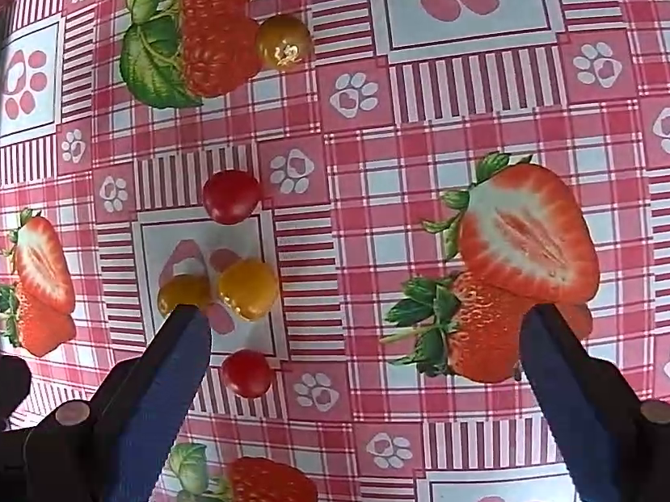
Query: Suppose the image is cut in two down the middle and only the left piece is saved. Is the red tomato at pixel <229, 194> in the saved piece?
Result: yes
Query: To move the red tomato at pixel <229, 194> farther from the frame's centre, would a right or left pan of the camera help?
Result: right
